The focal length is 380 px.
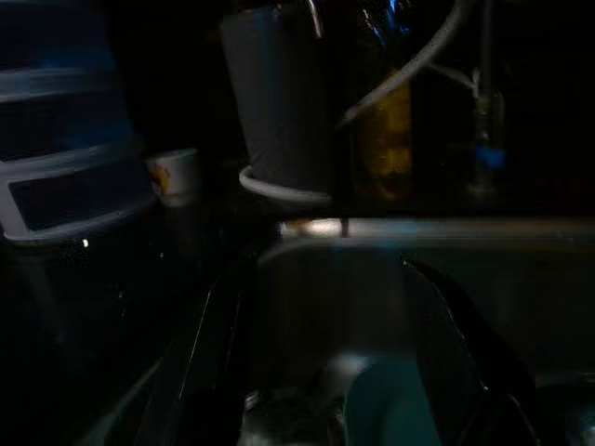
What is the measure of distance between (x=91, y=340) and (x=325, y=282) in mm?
256

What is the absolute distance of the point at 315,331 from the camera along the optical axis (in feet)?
1.519

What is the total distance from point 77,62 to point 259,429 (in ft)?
1.580

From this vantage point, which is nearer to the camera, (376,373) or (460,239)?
(376,373)

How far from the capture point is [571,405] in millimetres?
320

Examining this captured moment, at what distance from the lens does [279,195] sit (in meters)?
0.423

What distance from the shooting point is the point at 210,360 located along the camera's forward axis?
6.7 cm

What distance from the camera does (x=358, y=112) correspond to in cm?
44.5

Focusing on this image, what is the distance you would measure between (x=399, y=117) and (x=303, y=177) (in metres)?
0.132

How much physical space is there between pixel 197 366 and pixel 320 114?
40.4cm

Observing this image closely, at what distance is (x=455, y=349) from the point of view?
0.249 ft

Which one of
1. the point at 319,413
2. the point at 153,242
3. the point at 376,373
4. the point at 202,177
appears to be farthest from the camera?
the point at 202,177

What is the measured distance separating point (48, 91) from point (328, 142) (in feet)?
1.133

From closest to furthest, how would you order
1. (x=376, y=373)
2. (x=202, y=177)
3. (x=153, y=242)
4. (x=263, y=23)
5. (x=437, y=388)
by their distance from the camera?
(x=437, y=388) < (x=376, y=373) < (x=263, y=23) < (x=153, y=242) < (x=202, y=177)

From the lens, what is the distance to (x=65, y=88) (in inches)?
18.26

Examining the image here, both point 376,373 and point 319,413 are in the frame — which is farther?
point 376,373

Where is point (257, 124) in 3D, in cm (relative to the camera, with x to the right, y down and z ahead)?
(-4.6, -11.0, 44.0)

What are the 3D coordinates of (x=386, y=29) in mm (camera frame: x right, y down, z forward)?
(98, -209, 414)

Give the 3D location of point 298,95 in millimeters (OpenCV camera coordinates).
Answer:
(2, -138, 419)

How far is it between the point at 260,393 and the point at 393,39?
385 millimetres

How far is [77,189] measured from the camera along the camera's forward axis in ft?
1.636

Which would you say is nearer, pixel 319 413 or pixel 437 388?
pixel 437 388

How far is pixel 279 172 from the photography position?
453 mm
